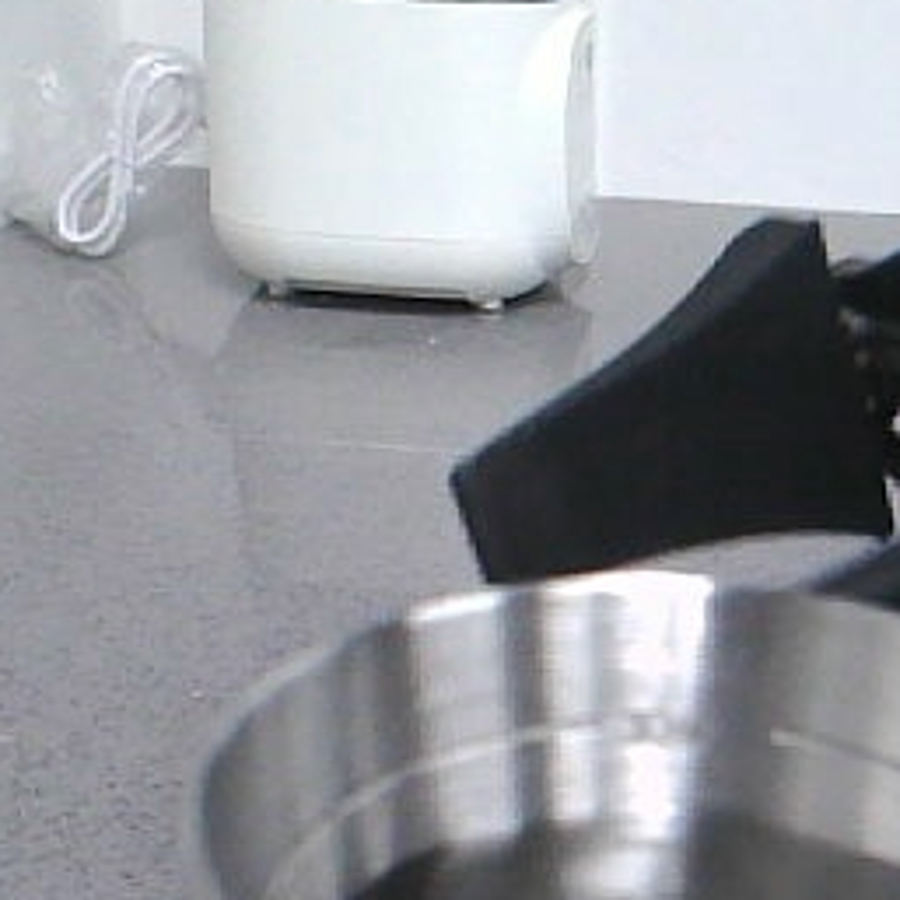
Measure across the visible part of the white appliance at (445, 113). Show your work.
True size ~ 19.0 cm
Opposite edges: (208, 113), (590, 113)
Size in pixels = 590 - 208 = 382 px
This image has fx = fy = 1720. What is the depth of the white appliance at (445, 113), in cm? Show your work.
Distance = focal length * true size / size in pixels = 1720 * 19.0 / 382 = 85.5 cm
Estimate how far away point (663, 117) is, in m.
1.17
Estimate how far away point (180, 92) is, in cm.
98.0
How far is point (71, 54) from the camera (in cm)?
104.3
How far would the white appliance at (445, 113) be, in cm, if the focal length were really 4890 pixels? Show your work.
Distance = focal length * true size / size in pixels = 4890 * 19.0 / 382 = 243.2 cm
